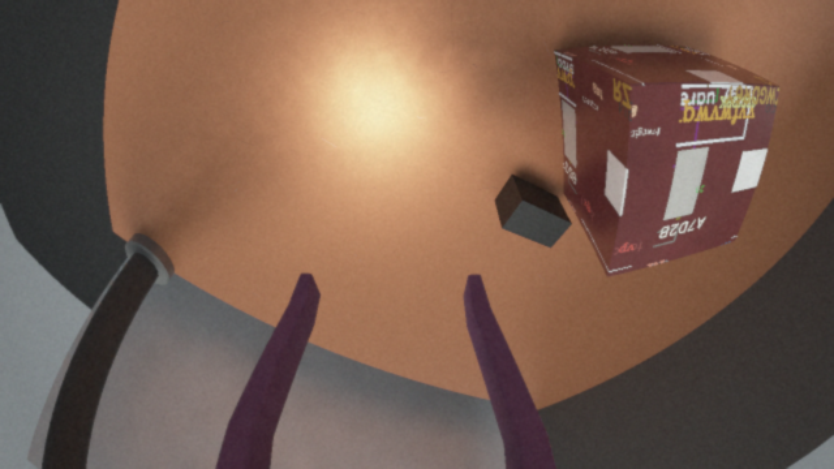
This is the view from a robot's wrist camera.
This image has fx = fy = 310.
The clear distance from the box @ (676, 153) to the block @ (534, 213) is 0.6 cm.
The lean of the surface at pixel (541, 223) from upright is 90°.
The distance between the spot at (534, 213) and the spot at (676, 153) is 11.7 cm.
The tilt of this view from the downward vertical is 41°.
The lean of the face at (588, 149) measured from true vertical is 0°.
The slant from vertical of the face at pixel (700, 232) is 90°.
